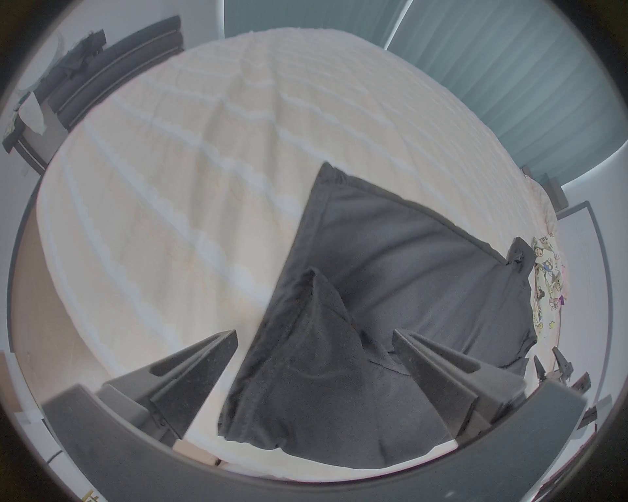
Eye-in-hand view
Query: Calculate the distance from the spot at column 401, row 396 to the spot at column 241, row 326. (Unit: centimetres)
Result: Just about 15.7 centimetres.
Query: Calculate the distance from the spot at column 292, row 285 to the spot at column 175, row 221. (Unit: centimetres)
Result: Just about 12.0 centimetres.
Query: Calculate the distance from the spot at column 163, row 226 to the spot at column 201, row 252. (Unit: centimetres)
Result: Just about 5.0 centimetres.
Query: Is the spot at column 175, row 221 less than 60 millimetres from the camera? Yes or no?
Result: no
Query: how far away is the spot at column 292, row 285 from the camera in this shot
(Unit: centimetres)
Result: Approximately 12.9 centimetres.
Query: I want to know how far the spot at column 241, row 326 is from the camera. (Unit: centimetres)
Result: The spot at column 241, row 326 sits about 11.8 centimetres away.
